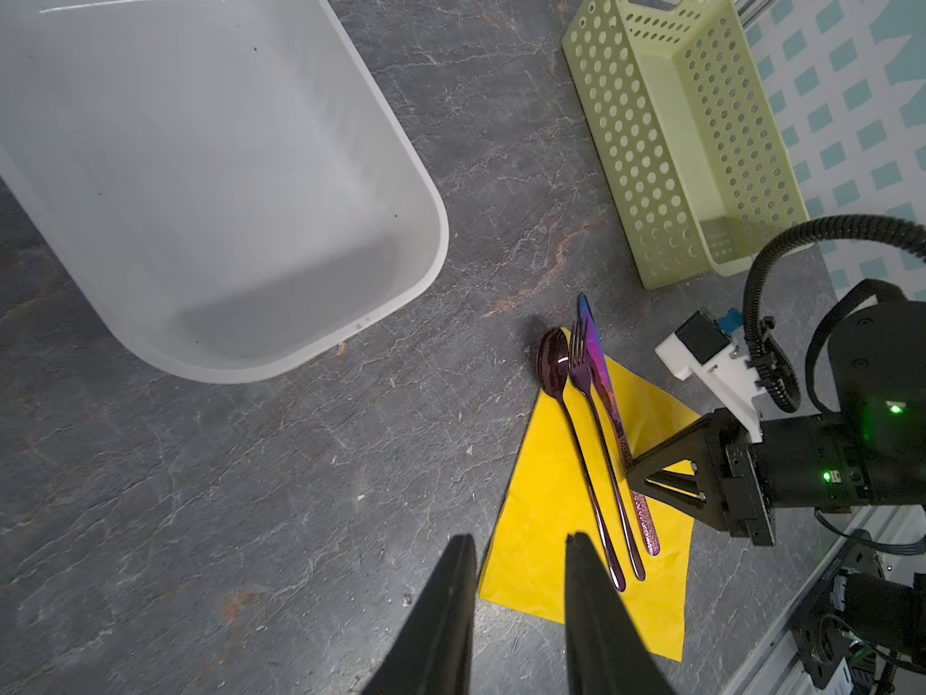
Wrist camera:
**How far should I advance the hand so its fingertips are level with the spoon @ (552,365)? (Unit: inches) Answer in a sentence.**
Measured along the approach axis, the fingertips are short of the spoon @ (552,365) by 8.2 in.

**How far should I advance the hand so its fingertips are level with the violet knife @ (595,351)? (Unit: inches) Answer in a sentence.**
Measured along the approach axis, the fingertips are short of the violet knife @ (595,351) by 9.4 in.

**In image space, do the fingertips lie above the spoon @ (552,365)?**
No.

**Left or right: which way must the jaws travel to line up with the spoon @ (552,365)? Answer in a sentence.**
To center on the spoon @ (552,365), the arm must translate right.

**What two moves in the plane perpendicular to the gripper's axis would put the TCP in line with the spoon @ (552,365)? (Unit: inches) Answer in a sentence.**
To line the gripper up with the spoon @ (552,365) in its own frame, it should move 1.2 in right and 2.8 in down.

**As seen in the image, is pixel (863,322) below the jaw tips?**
No.

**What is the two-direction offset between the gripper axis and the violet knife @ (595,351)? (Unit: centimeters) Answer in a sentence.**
The alignment correction needed for the violet knife @ (595,351) in gripper coordinates is 7.1 cm right and 7.8 cm down.

